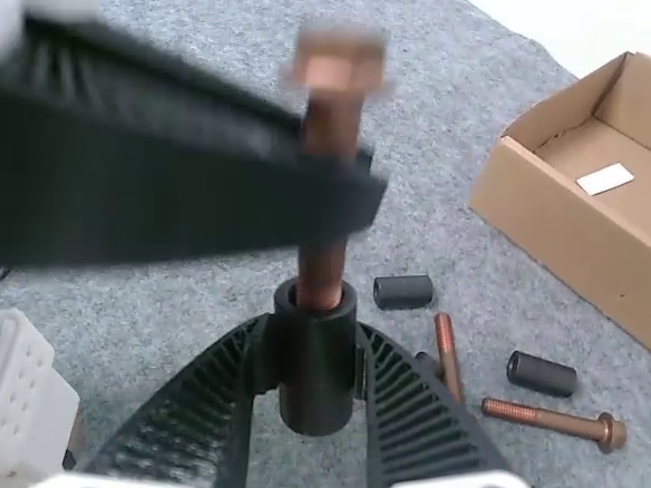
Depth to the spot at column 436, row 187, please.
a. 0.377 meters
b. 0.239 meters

a. 0.377 meters

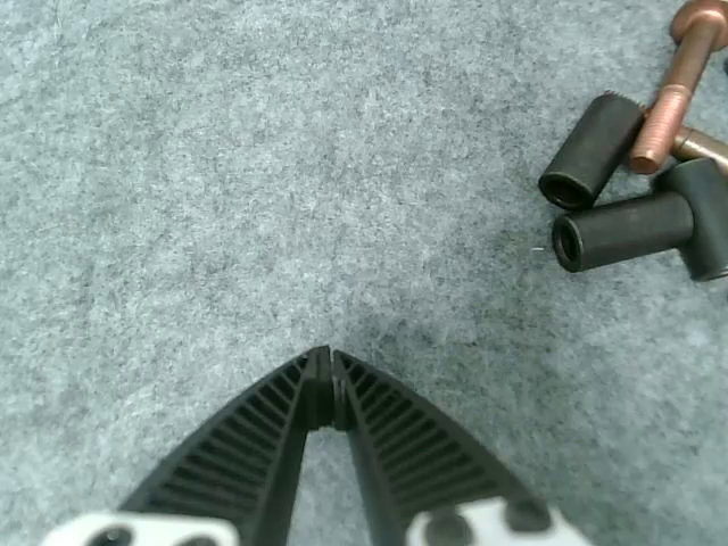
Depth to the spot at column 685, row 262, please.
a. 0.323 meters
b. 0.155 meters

b. 0.155 meters

